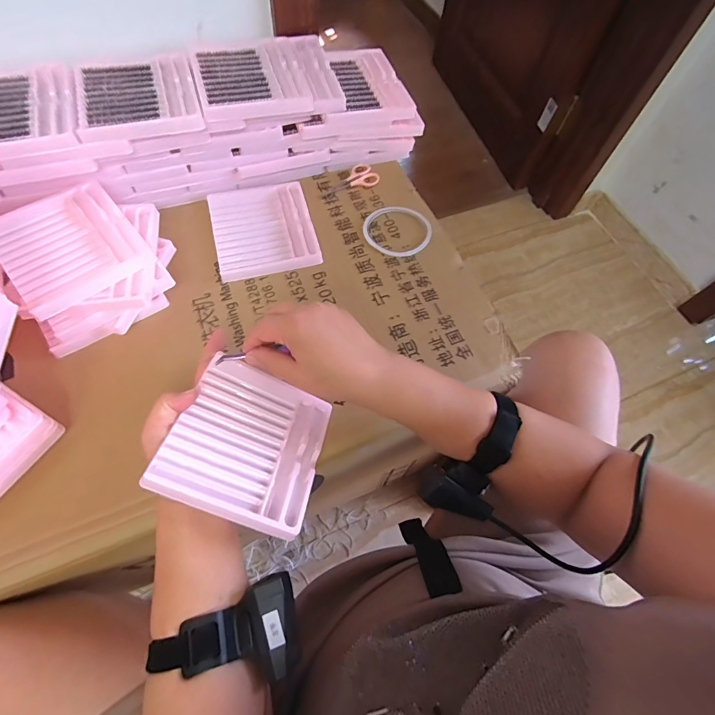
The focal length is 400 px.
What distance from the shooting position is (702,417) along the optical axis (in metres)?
1.04

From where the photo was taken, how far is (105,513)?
1.315 feet

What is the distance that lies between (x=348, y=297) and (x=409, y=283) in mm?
83

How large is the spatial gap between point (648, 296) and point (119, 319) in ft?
4.71

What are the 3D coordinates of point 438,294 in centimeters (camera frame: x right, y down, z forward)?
(10.3, -8.0, 50.4)

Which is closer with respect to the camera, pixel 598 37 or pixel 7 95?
pixel 7 95

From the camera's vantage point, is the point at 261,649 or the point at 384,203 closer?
the point at 261,649

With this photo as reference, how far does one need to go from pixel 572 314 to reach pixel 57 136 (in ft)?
3.97

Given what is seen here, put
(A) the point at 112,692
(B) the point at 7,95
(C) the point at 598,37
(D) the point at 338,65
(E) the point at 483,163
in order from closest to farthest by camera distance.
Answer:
(A) the point at 112,692 < (B) the point at 7,95 < (D) the point at 338,65 < (C) the point at 598,37 < (E) the point at 483,163

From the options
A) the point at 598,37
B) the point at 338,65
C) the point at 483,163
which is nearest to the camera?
the point at 338,65

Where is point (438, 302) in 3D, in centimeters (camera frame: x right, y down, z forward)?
(10.2, -6.9, 50.0)

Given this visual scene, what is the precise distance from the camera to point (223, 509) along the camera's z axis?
0.32 meters

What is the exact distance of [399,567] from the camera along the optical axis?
418 mm

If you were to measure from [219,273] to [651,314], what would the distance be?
132.1cm

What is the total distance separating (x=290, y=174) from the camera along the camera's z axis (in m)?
0.58

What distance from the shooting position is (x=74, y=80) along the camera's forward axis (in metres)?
0.47

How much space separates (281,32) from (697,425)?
127.6 centimetres

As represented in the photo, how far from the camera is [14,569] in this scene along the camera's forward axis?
1.185ft

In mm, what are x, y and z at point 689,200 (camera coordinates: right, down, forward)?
(908, -429, 1085)

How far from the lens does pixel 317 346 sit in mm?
329

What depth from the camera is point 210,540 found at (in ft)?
1.10

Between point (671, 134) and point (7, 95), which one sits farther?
point (671, 134)

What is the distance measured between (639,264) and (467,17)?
1.11 meters
